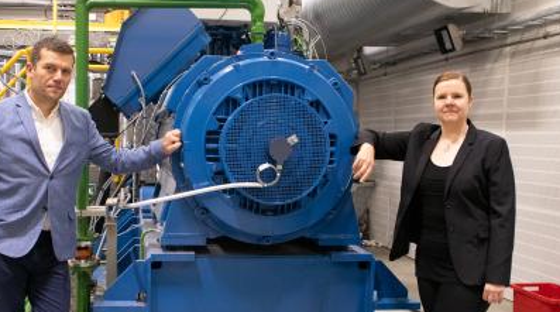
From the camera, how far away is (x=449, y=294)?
241cm

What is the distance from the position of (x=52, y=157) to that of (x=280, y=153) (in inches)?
34.3

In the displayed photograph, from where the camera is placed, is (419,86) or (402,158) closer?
(402,158)

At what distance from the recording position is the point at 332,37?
21.0 ft

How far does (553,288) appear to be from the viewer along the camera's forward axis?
488cm

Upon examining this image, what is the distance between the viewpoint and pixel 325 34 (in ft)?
21.2

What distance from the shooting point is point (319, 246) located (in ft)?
9.64

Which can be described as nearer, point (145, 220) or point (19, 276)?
point (19, 276)

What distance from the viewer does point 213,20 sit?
11.2ft

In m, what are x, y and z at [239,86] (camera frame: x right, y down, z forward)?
(-0.16, -0.27, 2.64)

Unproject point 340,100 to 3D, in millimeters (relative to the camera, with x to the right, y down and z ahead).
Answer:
(249, -227, 2792)

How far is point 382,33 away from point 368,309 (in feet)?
11.1

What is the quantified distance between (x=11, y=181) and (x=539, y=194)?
414cm

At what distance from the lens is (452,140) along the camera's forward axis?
8.35ft

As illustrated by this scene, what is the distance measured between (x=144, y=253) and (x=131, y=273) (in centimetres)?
33

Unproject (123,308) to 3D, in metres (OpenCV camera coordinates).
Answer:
(-0.66, 0.65, 2.72)

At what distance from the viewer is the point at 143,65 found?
10.3 ft

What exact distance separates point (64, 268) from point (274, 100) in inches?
41.8

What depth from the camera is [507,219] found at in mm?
2324

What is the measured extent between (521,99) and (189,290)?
367 centimetres

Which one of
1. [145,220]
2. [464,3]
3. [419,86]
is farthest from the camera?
[419,86]

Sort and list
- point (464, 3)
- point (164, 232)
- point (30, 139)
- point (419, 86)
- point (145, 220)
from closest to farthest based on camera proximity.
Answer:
point (30, 139) < point (164, 232) < point (145, 220) < point (464, 3) < point (419, 86)

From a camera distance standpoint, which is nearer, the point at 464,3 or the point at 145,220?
the point at 145,220
